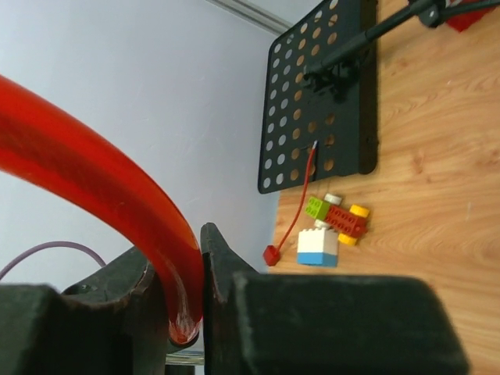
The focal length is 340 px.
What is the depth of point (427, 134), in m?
0.467
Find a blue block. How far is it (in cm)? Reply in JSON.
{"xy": [322, 259], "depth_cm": 55.0}
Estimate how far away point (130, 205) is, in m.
0.070
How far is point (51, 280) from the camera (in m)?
0.620
